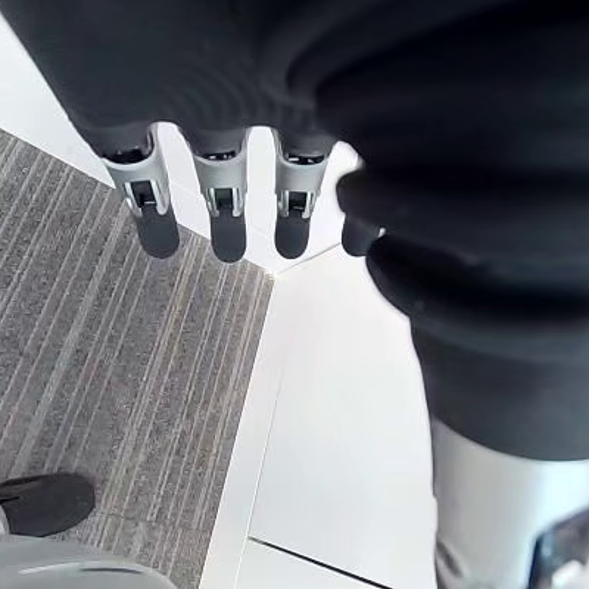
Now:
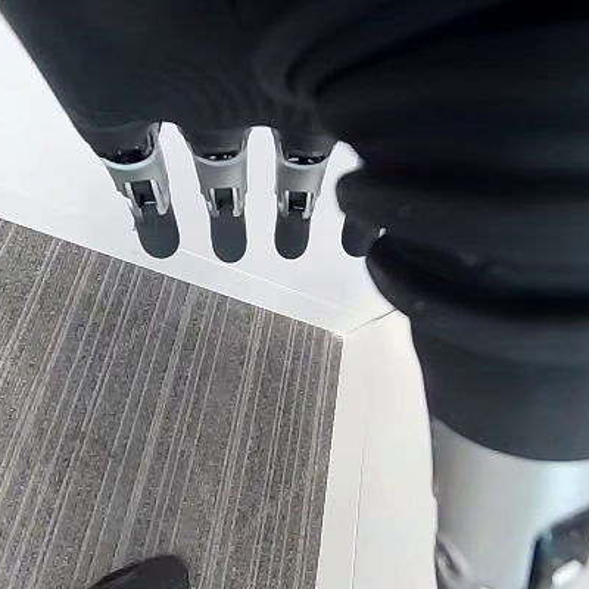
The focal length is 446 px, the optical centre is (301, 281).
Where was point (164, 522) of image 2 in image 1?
[75, 426]
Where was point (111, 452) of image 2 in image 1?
[23, 352]
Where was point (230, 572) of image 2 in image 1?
[139, 479]
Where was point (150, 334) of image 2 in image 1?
[77, 239]
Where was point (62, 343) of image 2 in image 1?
out of view
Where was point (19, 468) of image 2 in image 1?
out of view
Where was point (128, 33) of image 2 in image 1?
on the gripper
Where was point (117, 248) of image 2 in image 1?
[48, 143]
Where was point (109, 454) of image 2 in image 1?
[21, 353]
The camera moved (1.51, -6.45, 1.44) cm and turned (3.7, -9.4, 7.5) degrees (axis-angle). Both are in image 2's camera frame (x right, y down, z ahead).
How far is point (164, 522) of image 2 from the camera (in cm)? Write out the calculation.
Match in image 1: (75, 426)
Lens distortion: small
Corrected for the turn = (75, 426) rotated by (-3.7, 9.4, -7.5) degrees = (177, 471)
Shift in y = 471 − 522 = -51 px
Pixels from centre = 471 − 281 = 190 px
Depth = (focal length × move down − pixels from centre × move ahead) ÷ shift = (446 × (-6.45) − 190 × 1.44) ÷ (-51) = (-2876.7 − 273.6) ÷ (-51) = -3150.3 ÷ (-51) = 61.8 cm
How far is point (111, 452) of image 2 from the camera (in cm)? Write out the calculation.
Match in image 1: (23, 352)
Lens distortion: small
Corrected for the turn = (23, 352) rotated by (-3.7, 9.4, -7.5) degrees = (125, 404)
Shift in y = 404 − 452 = -48 px
Pixels from centre = 404 − 281 = 123 px
Depth = (focal length × move down − pixels from centre × move ahead) ÷ shift = (446 × (-6.45) − 123 × 1.44) ÷ (-48) = (-2876.7 − 177.12) ÷ (-48) = -3053.82 ÷ (-48) = 63.6 cm
